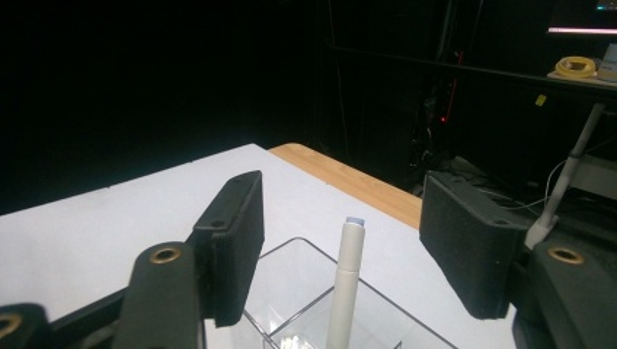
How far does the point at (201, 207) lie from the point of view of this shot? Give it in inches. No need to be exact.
about 16 in
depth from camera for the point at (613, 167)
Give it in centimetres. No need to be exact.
about 125 cm
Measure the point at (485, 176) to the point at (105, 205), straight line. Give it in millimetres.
about 2012 mm
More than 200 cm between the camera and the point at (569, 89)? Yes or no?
no
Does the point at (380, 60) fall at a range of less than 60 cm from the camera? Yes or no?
no
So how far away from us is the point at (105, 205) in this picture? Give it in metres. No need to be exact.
about 0.41 m
